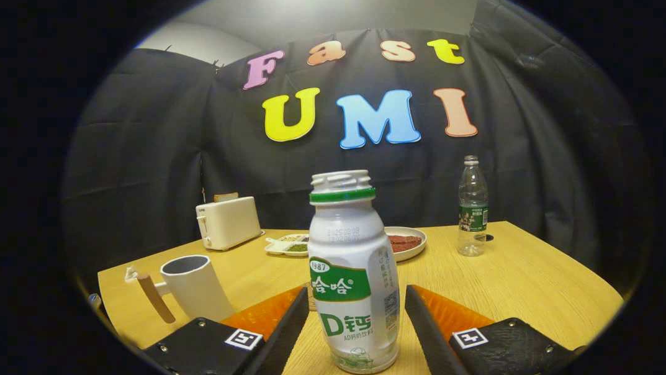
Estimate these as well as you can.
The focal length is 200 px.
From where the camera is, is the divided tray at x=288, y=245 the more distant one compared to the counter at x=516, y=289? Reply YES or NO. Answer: YES
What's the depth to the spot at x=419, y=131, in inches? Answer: 31.9 in
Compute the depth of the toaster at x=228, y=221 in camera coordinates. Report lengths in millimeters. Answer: 648 mm
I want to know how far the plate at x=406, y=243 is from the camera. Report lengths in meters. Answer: 0.447 m
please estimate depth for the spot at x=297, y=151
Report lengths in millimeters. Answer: 1022 mm
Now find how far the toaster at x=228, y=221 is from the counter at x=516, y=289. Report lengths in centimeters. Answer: 80.1 cm
